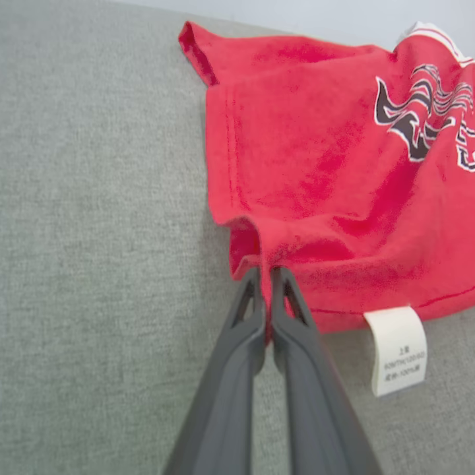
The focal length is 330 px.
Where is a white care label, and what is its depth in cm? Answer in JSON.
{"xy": [397, 350], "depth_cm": 11.1}
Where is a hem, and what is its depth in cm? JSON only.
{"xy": [220, 158], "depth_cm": 17.0}
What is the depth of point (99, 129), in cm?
16.9
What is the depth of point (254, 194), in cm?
16.4
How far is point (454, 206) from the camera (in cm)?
20.2
